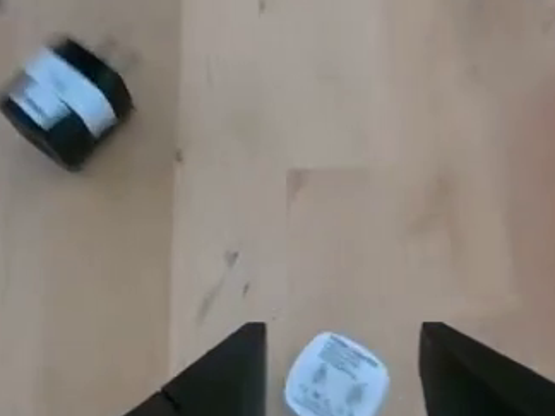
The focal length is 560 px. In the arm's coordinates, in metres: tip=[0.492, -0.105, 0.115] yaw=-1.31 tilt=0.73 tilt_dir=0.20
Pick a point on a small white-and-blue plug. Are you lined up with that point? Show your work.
Small white-and-blue plug: at (336, 386)
Spot straight below the gripper: (311, 388)
Gap right in the picture ≈ 0.007 m
Gap up in the picture ≈ 0.000 m
Picture right, in the arm's axes = (cos(yaw), sin(yaw)) = (cos(-1.31), sin(-1.31)) = (0.258, -0.966)
Picture up, in the arm's axes = (-sin(yaw), cos(yaw)) = (0.966, 0.258)
Move = gap right × picture right + gap up × picture up = 0.007 × (0.258, -0.966) + 0.000 × (0.966, 0.258) = (0.002, -0.007) m
Target = tip + move = (0.492, -0.105) + (0.002, -0.007) = (0.494, -0.112) m
Length of the move = √(0.002² + (-0.007)²) = 0.007 m
Lined up (within 0.02 m)? 0.007 < 0.02, so yes
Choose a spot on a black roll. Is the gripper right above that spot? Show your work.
Black roll: at (65, 103)
Spot straight below the gripper: (311, 388)
Gap right in the picture ≈ -0.088 m
Gap up in the picture ≈ 0.099 m
Picture right, in the arm's axes = (cos(yaw), sin(yaw)) = (cos(-1.31), sin(-1.31)) = (0.258, -0.966)
Picture up, in the arm's axes = (-sin(yaw), cos(yaw)) = (0.966, 0.258)
Move = gap right × picture right + gap up × picture up = -0.088 × (0.258, -0.966) + 0.099 × (0.966, 0.258) = (0.073, 0.111) m
Target = tip + move = (0.492, -0.105) + (0.073, 0.111) = (0.565, 0.006) m
Length of the move = √(0.073² + 0.111²) = 0.133 m
Lined up (within 0.02 m)? 0.133 ≥ 0.02, so no
